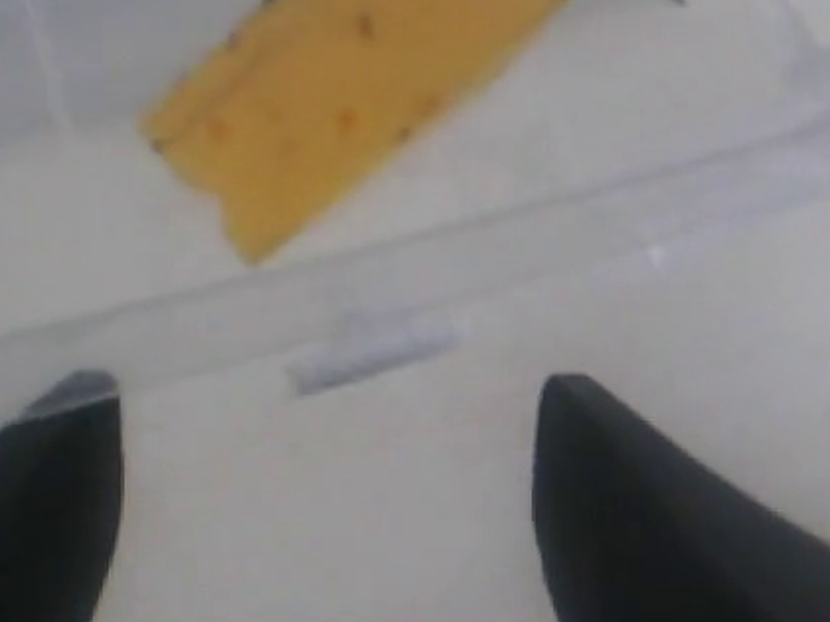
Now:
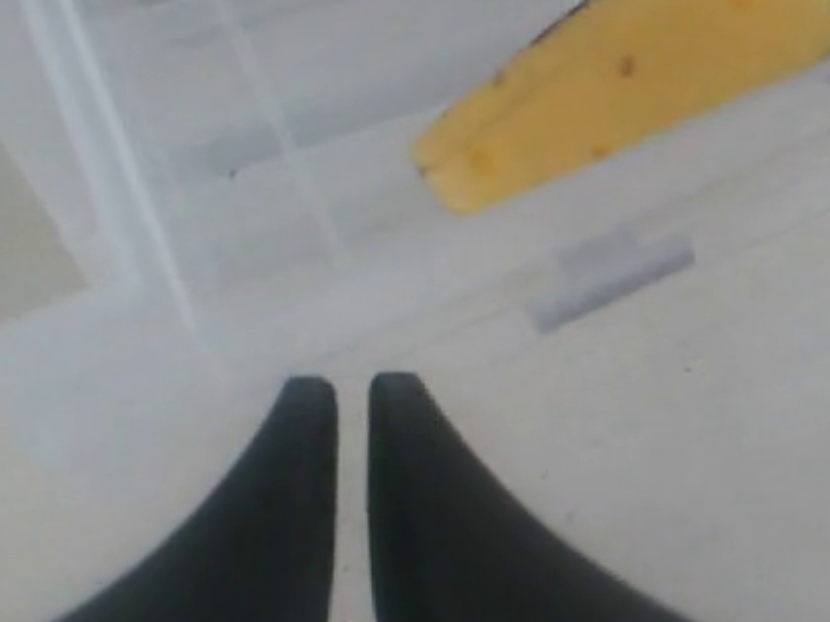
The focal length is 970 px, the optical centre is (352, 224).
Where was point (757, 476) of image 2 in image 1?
[485, 381]
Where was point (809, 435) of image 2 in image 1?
[533, 347]
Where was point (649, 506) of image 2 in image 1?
[385, 404]
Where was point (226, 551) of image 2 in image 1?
on the gripper
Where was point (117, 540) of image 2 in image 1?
out of view
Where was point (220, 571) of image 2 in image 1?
on the gripper
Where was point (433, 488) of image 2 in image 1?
on the gripper
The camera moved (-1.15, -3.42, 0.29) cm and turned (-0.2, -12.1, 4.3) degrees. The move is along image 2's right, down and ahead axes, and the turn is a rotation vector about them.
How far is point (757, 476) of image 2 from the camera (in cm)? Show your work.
Same point in image 1: (485, 381)
Lens distortion: small
With the camera's turn undone = (485, 381) rotated by (0.2, 12.1, -4.3) degrees = (715, 367)
Shift in y = 367 − 476 = -109 px
Pixels from centre = 367 − 224 = 143 px
Depth = (focal length × move down − pixels from centre × move ahead) ÷ shift = (970 × (-3.42) − 143 × 0.29) ÷ (-109) = (-3317.4 − 41.47) ÷ (-109) = -3358.87 ÷ (-109) = 30.8 cm
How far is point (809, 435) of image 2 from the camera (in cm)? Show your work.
Same point in image 1: (533, 347)
Lens distortion: small
With the camera's turn undone = (533, 347) rotated by (0.2, 12.1, -4.3) degrees = (766, 329)
Shift in y = 329 − 435 = -106 px
Pixels from centre = 329 − 224 = 105 px
Depth = (focal length × move down − pixels from centre × move ahead) ÷ shift = (970 × (-3.42) − 105 × 0.29) ÷ (-106) = (-3317.4 − 30.45) ÷ (-106) = -3347.85 ÷ (-106) = 31.6 cm
